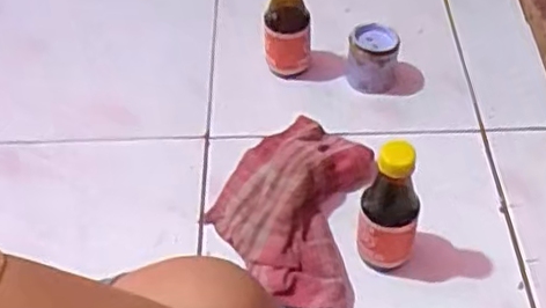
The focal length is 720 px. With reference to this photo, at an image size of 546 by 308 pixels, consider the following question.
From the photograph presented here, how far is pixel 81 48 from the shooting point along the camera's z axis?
3.755 feet

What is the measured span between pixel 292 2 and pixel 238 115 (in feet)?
0.86

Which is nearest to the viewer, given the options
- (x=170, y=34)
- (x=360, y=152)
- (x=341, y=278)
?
(x=341, y=278)

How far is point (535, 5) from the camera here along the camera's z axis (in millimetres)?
941

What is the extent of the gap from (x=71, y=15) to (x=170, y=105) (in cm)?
21.0

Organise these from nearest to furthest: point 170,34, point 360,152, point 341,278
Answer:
point 341,278
point 360,152
point 170,34

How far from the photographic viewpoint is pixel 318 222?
2.282ft

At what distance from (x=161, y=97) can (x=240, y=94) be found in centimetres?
18.1

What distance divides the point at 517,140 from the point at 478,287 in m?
0.20

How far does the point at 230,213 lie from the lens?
0.72m

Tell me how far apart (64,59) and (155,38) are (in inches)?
6.46

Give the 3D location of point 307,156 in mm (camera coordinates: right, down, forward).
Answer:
(33, 3, 706)

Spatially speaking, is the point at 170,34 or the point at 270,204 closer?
the point at 270,204

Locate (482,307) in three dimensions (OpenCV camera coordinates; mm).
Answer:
(189, 138, 647)

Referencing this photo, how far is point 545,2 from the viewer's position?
90.5 cm

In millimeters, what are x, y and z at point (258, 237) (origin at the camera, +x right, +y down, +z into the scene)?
(-13, 76, 661)

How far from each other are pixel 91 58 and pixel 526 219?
28.70 inches

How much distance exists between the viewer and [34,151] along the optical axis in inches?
31.61

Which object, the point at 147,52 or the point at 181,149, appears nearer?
the point at 181,149

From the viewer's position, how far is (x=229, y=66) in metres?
1.01

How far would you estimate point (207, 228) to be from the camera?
2.359ft

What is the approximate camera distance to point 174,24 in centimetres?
108.8

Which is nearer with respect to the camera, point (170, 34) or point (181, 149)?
point (181, 149)
